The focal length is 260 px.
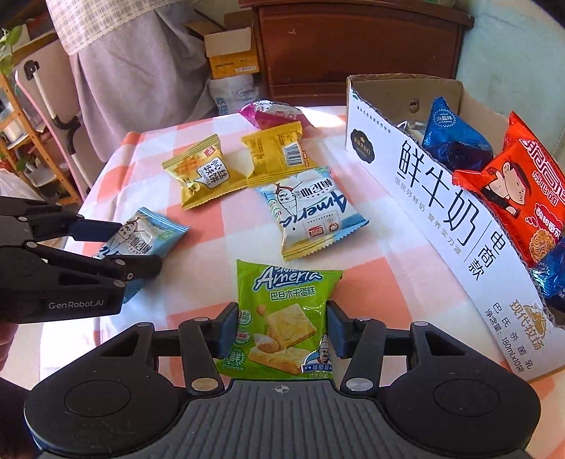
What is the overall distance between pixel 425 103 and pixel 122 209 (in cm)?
37.3

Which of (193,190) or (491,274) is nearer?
(491,274)

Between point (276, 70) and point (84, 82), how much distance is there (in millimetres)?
499

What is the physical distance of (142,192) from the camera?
0.856 feet

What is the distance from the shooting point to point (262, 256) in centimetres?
19.8

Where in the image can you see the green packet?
(283,318)

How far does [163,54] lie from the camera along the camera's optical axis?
1.484ft

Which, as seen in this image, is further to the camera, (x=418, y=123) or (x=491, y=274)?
(x=418, y=123)

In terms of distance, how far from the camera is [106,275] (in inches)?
5.15

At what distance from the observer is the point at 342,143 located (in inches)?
10.87

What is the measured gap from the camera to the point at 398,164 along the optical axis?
0.19m

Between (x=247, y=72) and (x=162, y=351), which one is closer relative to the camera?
(x=162, y=351)

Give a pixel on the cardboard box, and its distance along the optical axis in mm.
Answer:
[441,208], 160 mm

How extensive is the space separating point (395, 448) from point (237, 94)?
0.77 m

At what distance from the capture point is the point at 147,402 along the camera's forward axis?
1.81 inches

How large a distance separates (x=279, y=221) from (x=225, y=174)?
0.09 m

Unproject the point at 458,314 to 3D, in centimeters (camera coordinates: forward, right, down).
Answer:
(15.2, 12.5, 5.0)

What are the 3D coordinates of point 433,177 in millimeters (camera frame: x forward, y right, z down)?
(155, 103, -46)

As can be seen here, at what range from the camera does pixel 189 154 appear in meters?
0.26
